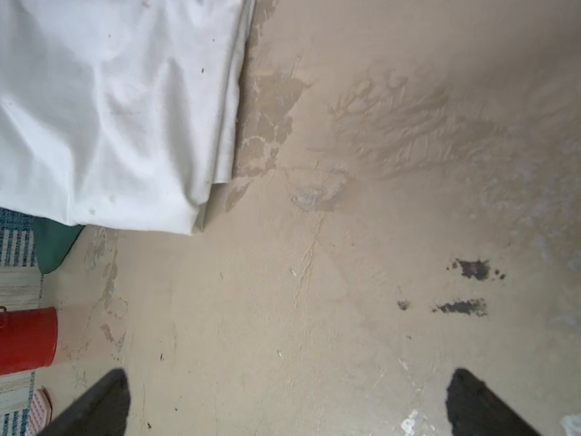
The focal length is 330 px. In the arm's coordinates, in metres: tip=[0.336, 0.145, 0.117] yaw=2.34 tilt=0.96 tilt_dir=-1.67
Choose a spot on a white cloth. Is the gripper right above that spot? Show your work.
White cloth: at (97, 137)
Spot straight below the gripper: (418, 340)
Error right in the picture ≈ -0.227 m
Error up in the picture ≈ 0.139 m
Picture right, in the arm's axes = (cos(yaw), sin(yaw)) = (cos(2.34), sin(2.34)) = (-0.696, 0.718)
Picture up, in the arm's axes = (-sin(yaw), cos(yaw)) = (-0.718, -0.696)
Move = error right · picture right + error up · picture up = -0.227 · (-0.696, 0.718) + 0.139 · (-0.718, -0.696) = (0.058, -0.260) m
Target = tip + move = (0.336, 0.145) + (0.058, -0.260) = (0.394, -0.115) m
Distance to move = √(0.058² + (-0.260)²) = 0.266 m
Lined up (within 0.02 m)? 0.266 ≥ 0.02, so no
